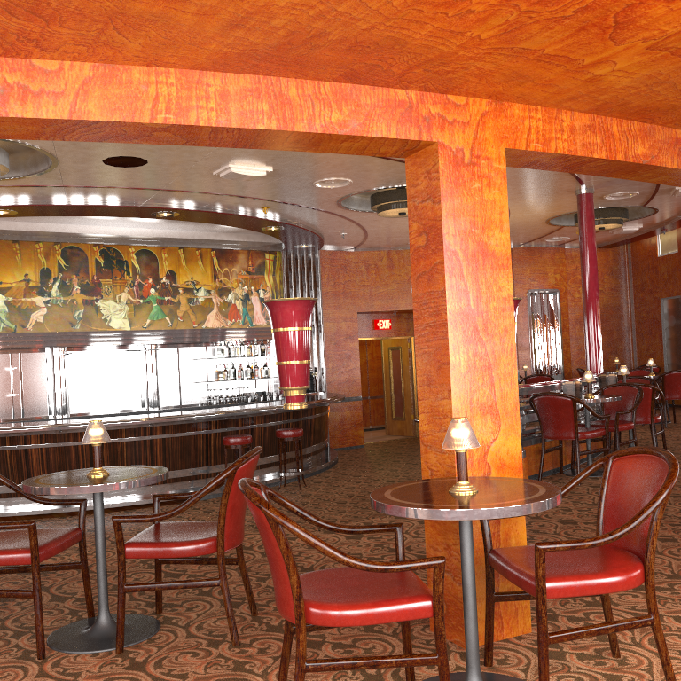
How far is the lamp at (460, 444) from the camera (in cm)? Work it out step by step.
Opposite edges: (462, 417), (458, 496)
Real size: about 26.9 cm
Size in pixels = sqrt((462 - 458)^2 + (496 - 417)^2) = 79 px
Focal length: about 790 px
Distance = focal length * real size / size in pixels = 790 * 26.9 / 79 = 269.0 cm
